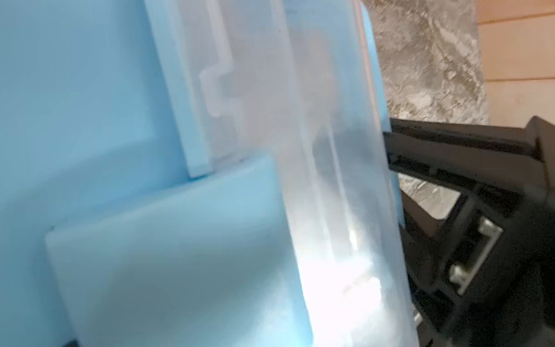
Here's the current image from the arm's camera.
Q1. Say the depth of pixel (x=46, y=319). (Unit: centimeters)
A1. 10.2 centimetres

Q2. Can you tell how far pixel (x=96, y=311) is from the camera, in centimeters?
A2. 10.0 centimetres

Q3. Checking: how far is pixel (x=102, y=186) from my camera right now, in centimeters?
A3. 10.4 centimetres

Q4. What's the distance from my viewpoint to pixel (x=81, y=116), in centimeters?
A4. 10.1 centimetres

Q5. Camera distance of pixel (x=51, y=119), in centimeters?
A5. 9.9 centimetres

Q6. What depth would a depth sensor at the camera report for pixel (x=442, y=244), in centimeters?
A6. 17.1 centimetres

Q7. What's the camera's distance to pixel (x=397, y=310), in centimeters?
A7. 16.8 centimetres

